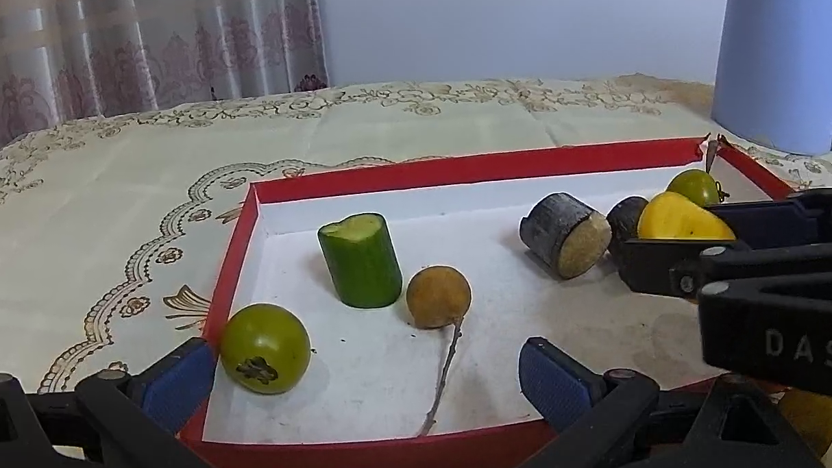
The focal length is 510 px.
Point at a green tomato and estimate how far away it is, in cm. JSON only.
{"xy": [263, 345], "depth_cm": 17.9}
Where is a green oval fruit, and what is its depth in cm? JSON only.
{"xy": [698, 187], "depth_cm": 25.3}
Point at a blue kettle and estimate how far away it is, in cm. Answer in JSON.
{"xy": [785, 85], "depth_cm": 35.2}
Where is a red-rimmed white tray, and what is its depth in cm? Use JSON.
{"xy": [347, 425], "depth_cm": 17.8}
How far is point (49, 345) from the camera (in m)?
0.227
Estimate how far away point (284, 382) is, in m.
0.182
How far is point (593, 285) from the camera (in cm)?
23.4
